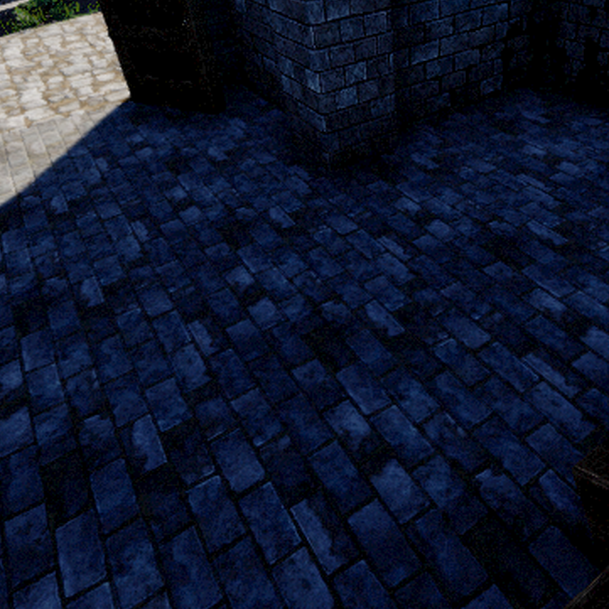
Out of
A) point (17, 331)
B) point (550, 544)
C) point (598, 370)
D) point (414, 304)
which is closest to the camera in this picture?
point (550, 544)

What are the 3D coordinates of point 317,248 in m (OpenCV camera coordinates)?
(0.12, -0.44, 4.11)

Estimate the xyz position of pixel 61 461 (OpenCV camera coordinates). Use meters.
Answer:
(-1.22, 0.78, 3.09)

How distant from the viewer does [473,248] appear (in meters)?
3.83

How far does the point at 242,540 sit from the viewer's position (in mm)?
2601

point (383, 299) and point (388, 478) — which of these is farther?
point (383, 299)

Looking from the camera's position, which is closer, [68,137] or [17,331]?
[17,331]

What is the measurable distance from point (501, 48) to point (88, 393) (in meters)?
5.16

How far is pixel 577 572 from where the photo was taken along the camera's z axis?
7.30 feet

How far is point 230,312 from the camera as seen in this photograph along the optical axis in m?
3.73

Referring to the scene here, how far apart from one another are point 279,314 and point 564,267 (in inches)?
78.1

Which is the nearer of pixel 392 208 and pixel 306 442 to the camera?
pixel 306 442

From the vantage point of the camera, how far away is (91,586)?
2588 millimetres

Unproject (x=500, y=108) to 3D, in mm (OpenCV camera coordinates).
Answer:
(2168, -2164, 5529)

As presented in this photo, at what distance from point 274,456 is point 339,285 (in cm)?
131

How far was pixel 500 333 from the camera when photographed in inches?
126

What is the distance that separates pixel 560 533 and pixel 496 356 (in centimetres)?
101

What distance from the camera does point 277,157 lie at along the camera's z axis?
532 centimetres

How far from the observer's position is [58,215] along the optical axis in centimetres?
503

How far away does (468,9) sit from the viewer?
4.96 metres

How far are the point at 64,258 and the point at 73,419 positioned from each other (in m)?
1.67

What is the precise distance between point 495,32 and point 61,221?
15.3 feet

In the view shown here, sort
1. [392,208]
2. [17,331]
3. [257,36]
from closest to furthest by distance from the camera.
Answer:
[17,331]
[392,208]
[257,36]
